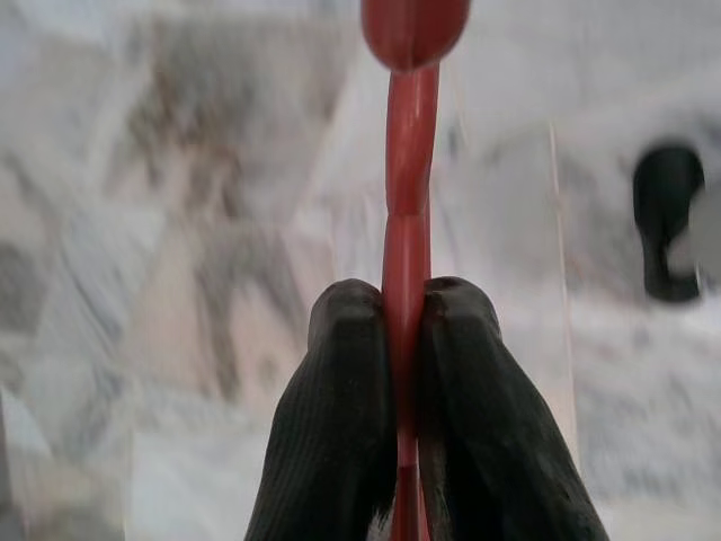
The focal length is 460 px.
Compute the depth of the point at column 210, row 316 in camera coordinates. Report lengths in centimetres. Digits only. 82.6
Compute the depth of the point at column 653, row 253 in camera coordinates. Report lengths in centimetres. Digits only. 54.6
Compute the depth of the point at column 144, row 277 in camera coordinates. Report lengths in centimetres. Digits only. 86.5
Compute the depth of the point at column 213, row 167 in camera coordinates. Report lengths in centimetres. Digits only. 79.1
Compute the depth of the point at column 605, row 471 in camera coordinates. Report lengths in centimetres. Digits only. 63.4
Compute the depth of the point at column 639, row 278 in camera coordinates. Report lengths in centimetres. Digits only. 59.2
